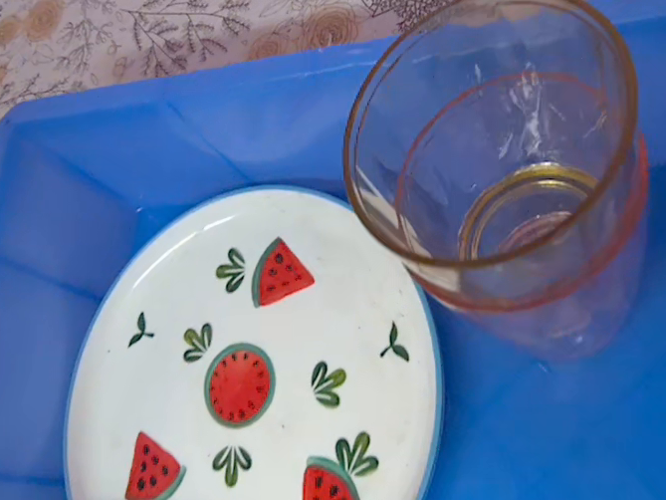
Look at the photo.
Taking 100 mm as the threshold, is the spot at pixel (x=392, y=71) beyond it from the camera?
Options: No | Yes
Yes
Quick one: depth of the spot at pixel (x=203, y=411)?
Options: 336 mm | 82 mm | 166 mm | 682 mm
336 mm
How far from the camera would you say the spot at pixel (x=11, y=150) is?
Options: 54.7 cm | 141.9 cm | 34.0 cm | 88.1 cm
34.0 cm
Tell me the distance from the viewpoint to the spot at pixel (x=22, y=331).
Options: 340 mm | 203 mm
340 mm
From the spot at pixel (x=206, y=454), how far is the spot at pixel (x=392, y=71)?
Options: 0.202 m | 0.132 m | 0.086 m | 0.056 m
0.202 m
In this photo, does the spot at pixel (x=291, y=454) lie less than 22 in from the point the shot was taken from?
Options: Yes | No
Yes
